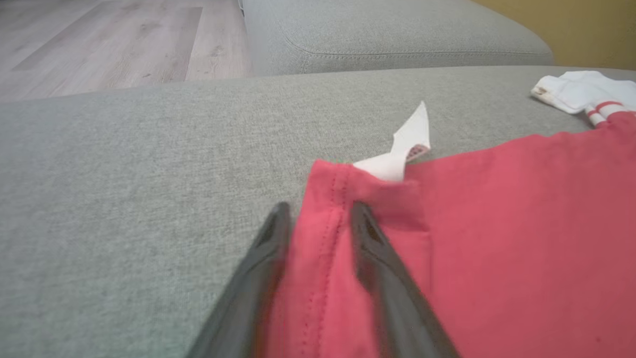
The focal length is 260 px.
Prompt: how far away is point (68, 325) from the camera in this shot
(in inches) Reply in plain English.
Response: It's 2.9 inches away.

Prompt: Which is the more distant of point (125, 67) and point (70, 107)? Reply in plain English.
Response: Looks like point (125, 67).

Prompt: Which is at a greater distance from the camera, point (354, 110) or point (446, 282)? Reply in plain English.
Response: I'd go with point (354, 110).

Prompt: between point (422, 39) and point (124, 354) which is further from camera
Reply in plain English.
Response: Point (422, 39), by depth.

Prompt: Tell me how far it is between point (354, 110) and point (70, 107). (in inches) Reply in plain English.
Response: I get 7.5 inches.

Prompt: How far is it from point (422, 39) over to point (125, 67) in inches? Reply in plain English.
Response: The distance is about 45.8 inches.

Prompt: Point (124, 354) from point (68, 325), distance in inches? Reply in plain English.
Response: approx 0.9 inches

